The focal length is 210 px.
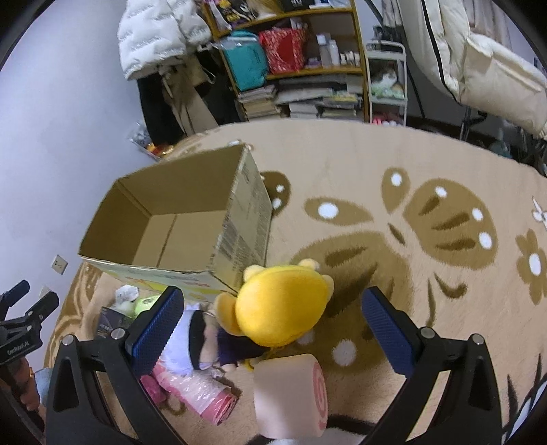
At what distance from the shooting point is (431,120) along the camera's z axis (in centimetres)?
92.0

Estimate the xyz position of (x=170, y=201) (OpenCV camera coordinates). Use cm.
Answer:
(-16.7, -4.1, 31.3)

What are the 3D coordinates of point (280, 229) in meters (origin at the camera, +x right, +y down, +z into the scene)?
(0.010, 0.003, 0.279)

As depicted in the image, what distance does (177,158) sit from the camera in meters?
0.24

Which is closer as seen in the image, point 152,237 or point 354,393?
point 354,393

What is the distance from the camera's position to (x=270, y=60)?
795 mm

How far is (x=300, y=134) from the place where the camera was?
421 millimetres

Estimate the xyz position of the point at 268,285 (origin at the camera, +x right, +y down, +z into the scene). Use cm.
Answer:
(-0.3, 4.5, 16.0)

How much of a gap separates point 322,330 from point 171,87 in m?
1.20

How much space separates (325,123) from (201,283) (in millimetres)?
431

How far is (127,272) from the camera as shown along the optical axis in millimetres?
179

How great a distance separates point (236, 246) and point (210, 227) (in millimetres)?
144

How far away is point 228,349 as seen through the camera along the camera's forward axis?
6.94 inches

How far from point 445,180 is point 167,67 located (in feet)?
3.86

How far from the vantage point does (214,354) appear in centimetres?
17.5

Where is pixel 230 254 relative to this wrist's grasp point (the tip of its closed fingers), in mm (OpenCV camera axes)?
(-35, -15, 34)

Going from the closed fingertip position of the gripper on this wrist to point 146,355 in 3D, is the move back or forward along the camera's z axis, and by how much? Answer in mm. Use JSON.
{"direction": "back", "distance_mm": 69}

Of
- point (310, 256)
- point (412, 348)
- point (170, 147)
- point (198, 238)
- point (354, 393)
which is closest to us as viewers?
point (412, 348)

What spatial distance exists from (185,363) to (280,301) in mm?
118

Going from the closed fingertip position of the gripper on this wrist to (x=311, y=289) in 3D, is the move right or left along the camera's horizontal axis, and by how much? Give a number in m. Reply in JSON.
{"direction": "right", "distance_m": 0.031}

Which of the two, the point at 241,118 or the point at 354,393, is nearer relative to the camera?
the point at 354,393

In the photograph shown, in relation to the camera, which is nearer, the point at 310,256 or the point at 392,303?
the point at 392,303

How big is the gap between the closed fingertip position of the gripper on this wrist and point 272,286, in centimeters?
3.2

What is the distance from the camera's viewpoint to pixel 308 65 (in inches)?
33.31

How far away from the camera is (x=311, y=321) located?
177 millimetres

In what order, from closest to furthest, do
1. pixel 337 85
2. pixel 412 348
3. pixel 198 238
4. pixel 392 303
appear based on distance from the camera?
pixel 412 348, pixel 392 303, pixel 198 238, pixel 337 85

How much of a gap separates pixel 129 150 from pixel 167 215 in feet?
3.50
